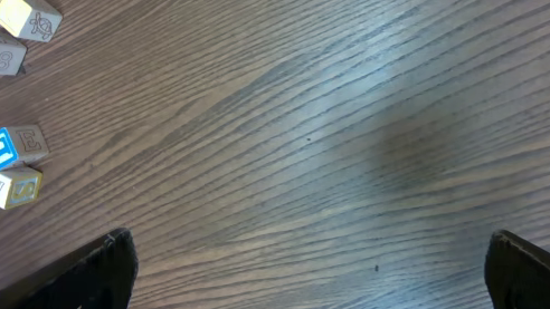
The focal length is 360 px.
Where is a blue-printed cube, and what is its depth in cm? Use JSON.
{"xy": [15, 146], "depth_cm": 30.6}
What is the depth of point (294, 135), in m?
0.283
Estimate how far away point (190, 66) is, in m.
0.299
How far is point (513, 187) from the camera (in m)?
0.251
